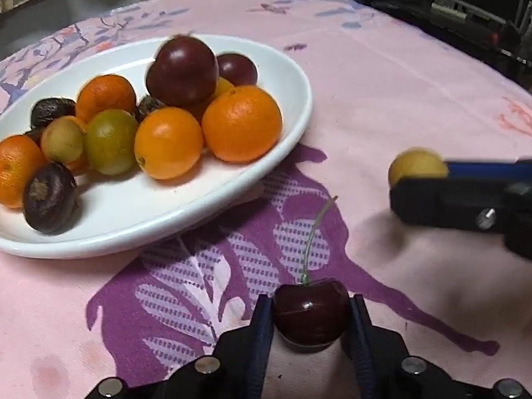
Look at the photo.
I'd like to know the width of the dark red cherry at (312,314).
To grasp the dark red cherry at (312,314), the gripper must open about 2.8 centimeters.
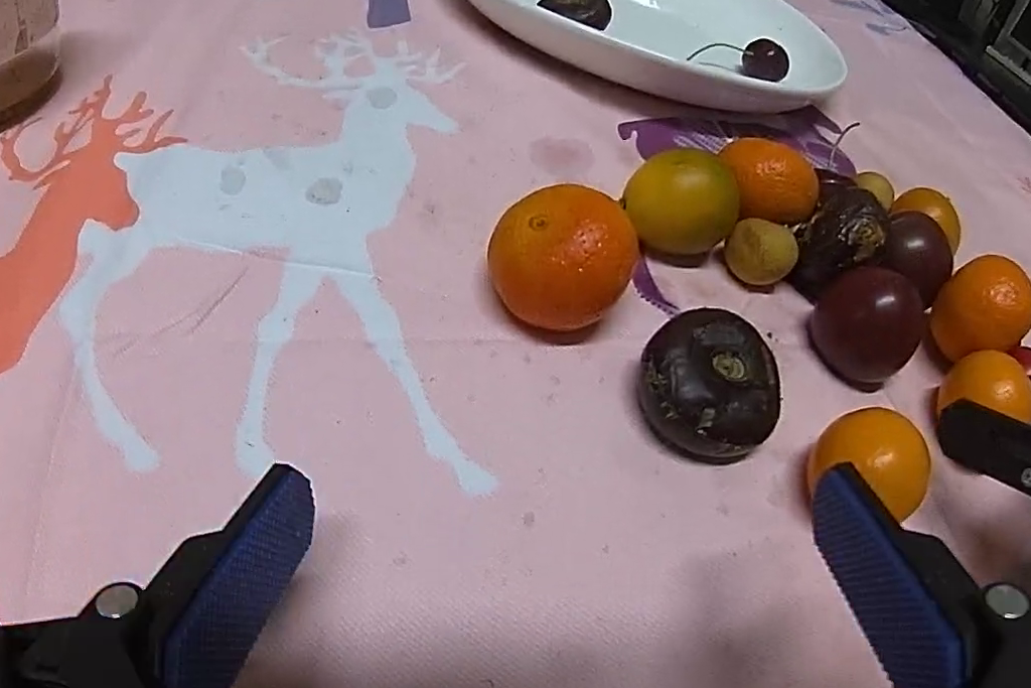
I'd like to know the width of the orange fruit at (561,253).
To grasp the orange fruit at (561,253), the gripper must open about 4.4 centimeters.
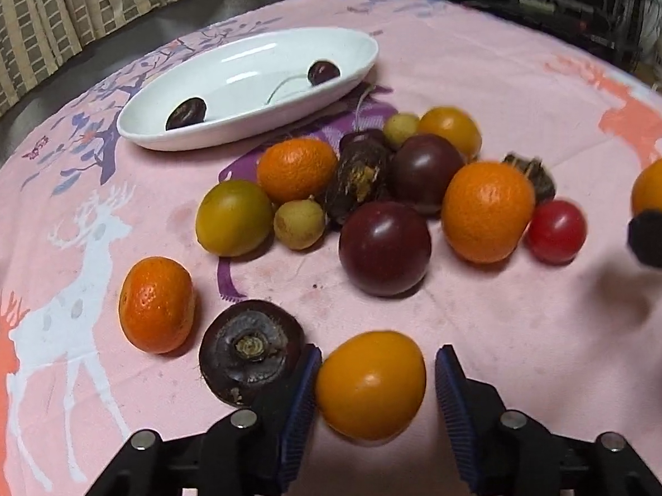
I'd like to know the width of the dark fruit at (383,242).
To grasp the dark fruit at (383,242), the gripper must open about 3.6 centimeters.
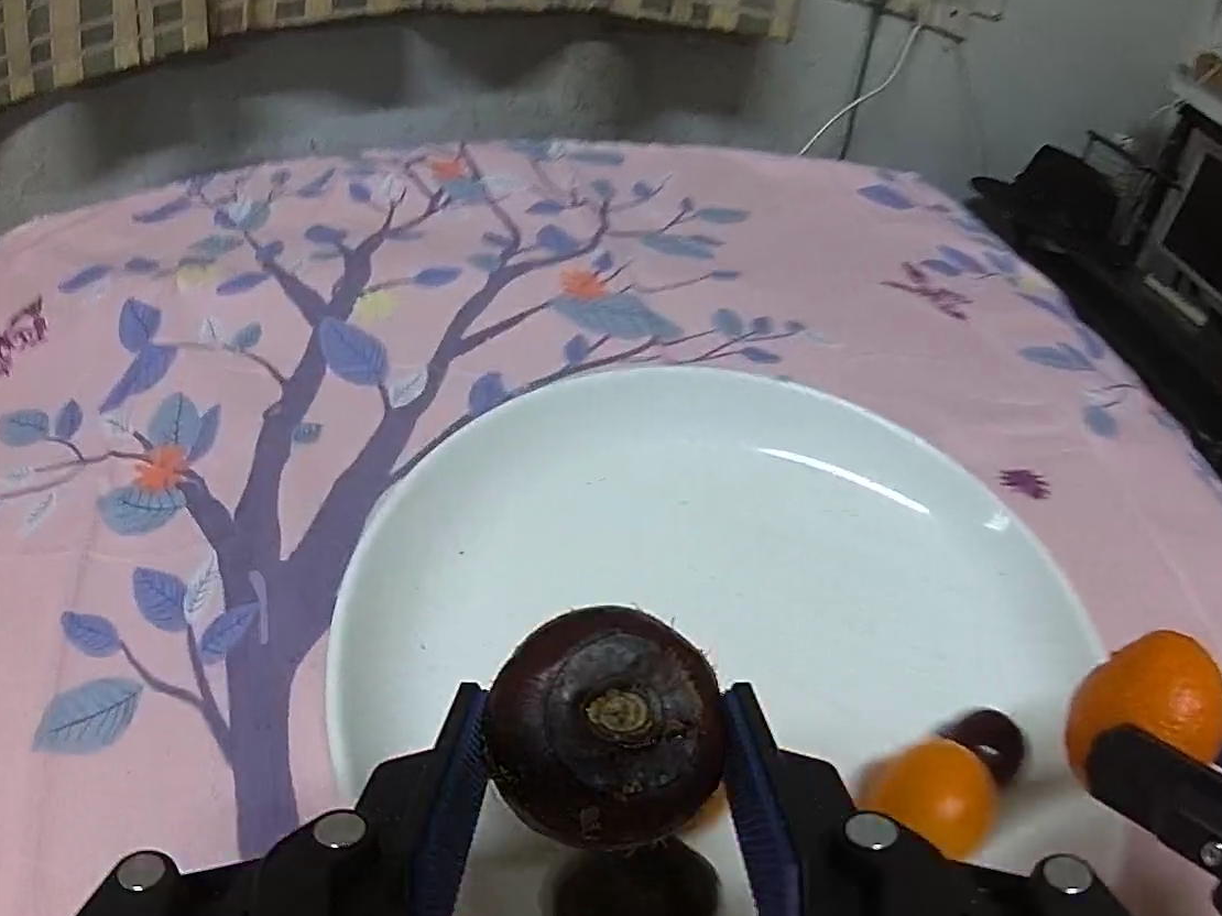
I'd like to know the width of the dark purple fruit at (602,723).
To grasp the dark purple fruit at (602,723), the gripper must open about 4.0 centimeters.
